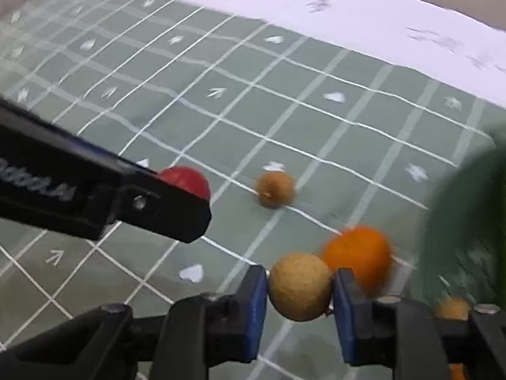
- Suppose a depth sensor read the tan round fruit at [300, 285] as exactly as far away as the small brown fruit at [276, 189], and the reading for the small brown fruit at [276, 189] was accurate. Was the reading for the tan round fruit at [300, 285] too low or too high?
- too high
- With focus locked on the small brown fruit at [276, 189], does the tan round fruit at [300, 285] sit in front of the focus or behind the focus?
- in front of the focus
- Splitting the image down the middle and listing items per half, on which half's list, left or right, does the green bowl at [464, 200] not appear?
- left
